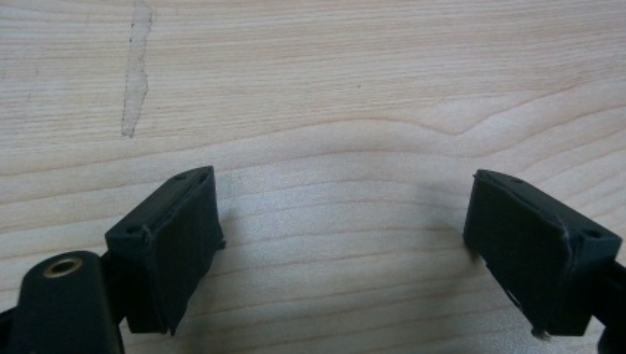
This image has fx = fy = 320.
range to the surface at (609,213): 0.113 metres.
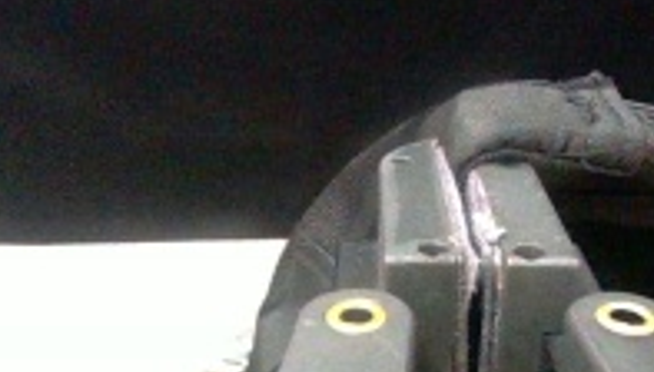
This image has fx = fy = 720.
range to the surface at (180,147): 1.271 metres.
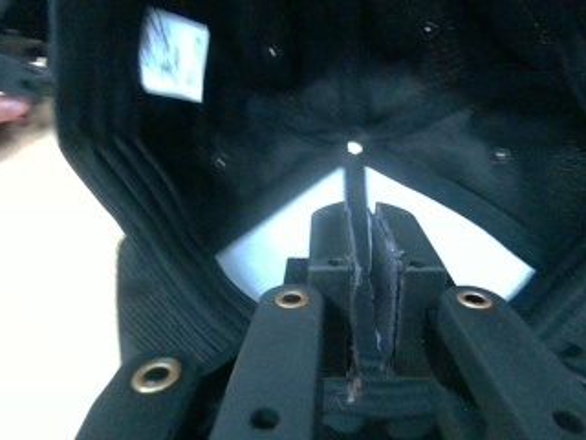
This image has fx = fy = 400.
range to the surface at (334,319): 0.082 metres.
